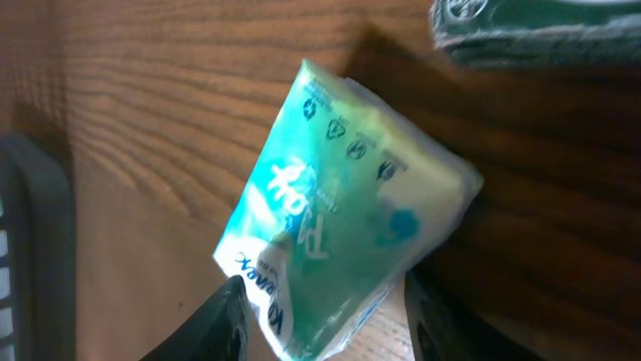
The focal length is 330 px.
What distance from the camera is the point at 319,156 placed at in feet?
0.25

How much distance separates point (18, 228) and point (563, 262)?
0.33 meters

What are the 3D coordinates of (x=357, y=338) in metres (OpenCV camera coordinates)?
(0.013, 0.054, 0.110)

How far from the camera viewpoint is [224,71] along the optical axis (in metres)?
0.14

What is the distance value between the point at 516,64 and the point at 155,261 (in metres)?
0.20

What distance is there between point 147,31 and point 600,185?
0.21m

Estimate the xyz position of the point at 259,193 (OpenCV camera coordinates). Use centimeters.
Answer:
(-1.6, 0.4, 9.0)

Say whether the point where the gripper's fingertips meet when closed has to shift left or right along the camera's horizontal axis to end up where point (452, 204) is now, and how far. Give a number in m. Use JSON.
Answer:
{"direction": "right", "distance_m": 0.026}

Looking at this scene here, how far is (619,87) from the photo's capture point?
0.216ft

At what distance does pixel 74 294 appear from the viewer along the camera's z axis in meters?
0.30

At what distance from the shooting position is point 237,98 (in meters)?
0.14

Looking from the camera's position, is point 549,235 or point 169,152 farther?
point 169,152

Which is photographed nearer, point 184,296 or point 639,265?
point 639,265

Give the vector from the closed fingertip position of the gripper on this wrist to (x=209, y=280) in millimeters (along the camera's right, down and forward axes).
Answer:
(-53, 16, 66)

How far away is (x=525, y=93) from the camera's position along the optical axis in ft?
0.25

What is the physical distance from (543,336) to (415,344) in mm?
30

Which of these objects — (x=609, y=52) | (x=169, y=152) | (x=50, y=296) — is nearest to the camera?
(x=609, y=52)

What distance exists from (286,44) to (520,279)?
103 mm

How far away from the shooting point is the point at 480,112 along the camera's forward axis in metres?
0.08

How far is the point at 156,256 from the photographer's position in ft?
0.64

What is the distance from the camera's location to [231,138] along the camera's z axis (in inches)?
5.56

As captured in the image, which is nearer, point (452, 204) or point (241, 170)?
point (452, 204)

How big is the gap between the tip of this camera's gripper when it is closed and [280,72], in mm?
80

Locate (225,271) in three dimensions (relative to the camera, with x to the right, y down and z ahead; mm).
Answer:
(-30, 30, 105)

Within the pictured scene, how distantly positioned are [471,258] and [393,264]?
29 mm

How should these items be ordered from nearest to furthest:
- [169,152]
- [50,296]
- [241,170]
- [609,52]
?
[609,52], [241,170], [169,152], [50,296]

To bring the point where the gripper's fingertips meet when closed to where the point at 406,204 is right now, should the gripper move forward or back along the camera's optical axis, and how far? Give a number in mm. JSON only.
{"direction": "back", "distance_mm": 30}
